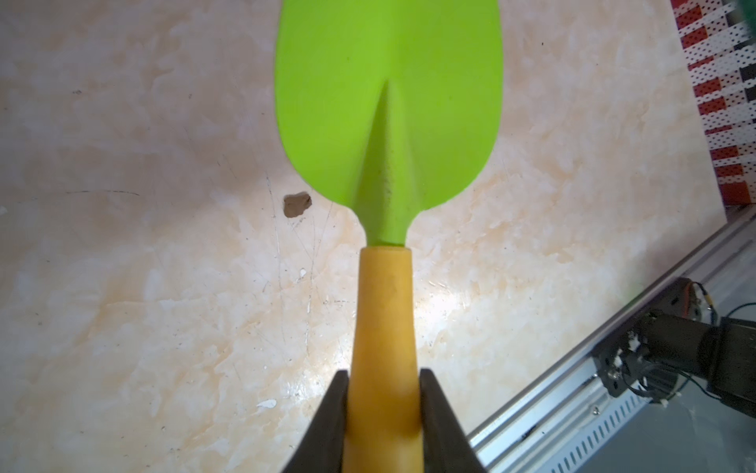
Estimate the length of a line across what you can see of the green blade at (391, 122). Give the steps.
True size ~ 7.5 cm
Endpoints: (278, 122), (498, 122)
Apparent size = 498 - 278 = 220 px
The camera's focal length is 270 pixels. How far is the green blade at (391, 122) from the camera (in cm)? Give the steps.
Depth = focal length * true size / apparent size = 270 * 7.5 / 220 = 9.2 cm
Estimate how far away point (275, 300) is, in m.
0.252
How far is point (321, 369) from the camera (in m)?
0.265
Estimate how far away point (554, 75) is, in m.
0.330
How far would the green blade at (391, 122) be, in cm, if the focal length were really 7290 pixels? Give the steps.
Depth = focal length * true size / apparent size = 7290 * 7.5 / 220 = 248.5 cm
